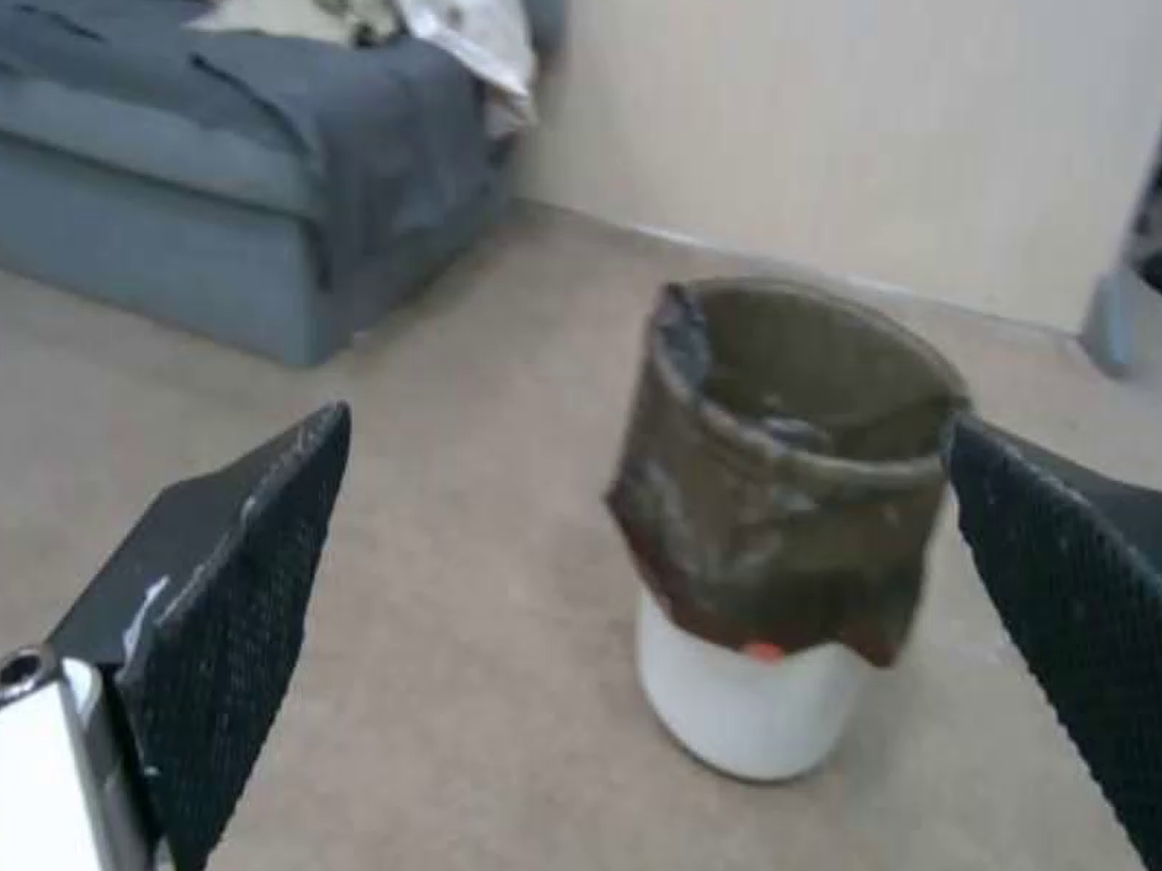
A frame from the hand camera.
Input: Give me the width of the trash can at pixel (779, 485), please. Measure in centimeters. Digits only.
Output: 23.1
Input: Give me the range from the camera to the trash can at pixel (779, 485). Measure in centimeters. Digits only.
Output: 46.2
